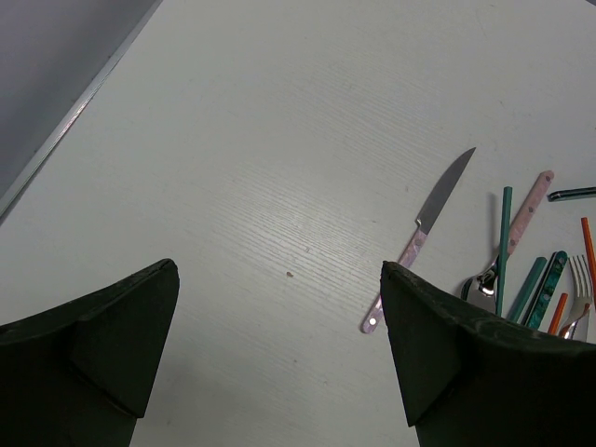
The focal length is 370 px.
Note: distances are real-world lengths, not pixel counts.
* **the spot at pixel (81, 407) distance from the spot at pixel (406, 128):** 38.7 cm.
* **the bench at pixel (279, 141) camera depth:** 37.4 cm.
* **depth reading for the spot at pixel (481, 433):** 7.3 cm.
* **the spot at pixel (153, 83) depth from viewpoint:** 36.8 cm.
* **depth of the spot at pixel (346, 359):** 34.2 cm.
* **the spot at pixel (406, 128) observed depth:** 39.5 cm.
* **true distance the spot at pixel (481, 433) to the bench at pixel (279, 141):** 33.1 cm.
